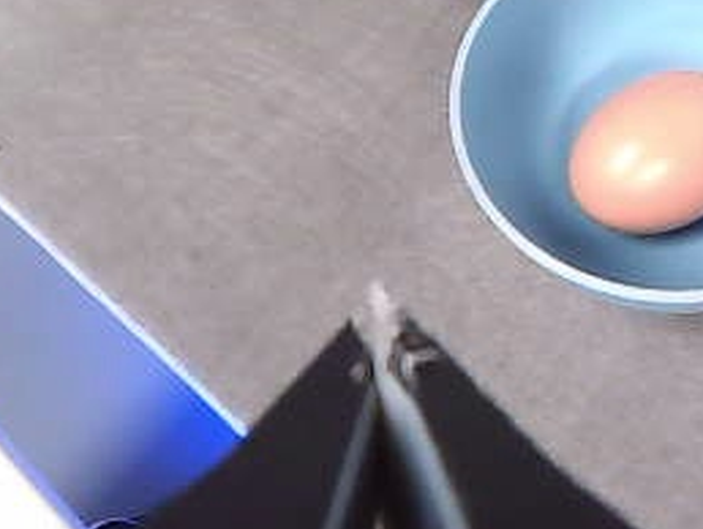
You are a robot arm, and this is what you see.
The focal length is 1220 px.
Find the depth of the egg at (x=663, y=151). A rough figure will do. 337 millimetres
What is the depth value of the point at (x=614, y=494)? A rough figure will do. 348 millimetres
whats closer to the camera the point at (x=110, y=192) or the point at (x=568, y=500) the point at (x=568, y=500)
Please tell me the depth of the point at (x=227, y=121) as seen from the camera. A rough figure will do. 418 millimetres
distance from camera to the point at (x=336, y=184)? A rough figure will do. 400 millimetres
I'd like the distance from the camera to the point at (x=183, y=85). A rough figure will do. 427 millimetres
